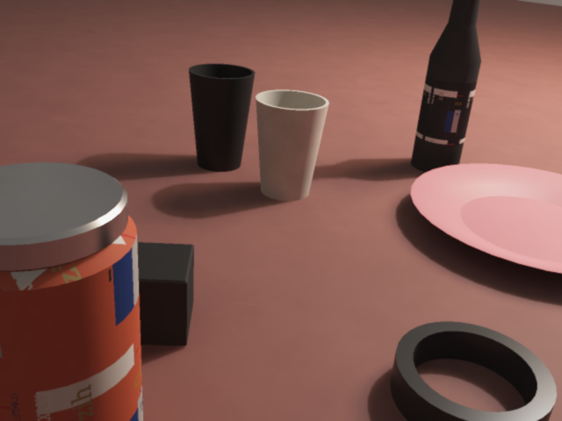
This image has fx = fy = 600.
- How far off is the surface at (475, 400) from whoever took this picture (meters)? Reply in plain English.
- Along the camera's viewing axis, the surface at (475, 400) is 0.388 m out.
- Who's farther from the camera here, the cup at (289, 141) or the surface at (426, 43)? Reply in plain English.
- Of the cup at (289, 141) and the surface at (426, 43), the one sitting further away is the surface at (426, 43).
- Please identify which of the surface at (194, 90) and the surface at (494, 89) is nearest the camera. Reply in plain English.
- In this photo, of the surface at (194, 90) and the surface at (494, 89), the one closer to the camera is the surface at (194, 90).
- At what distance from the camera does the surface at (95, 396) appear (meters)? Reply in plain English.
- The depth of the surface at (95, 396) is 0.269 m.
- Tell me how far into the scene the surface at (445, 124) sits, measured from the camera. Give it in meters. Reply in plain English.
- The surface at (445, 124) has a depth from the camera of 0.722 m.
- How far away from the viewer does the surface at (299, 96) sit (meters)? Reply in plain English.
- The camera sees the surface at (299, 96) at a depth of 0.657 m.
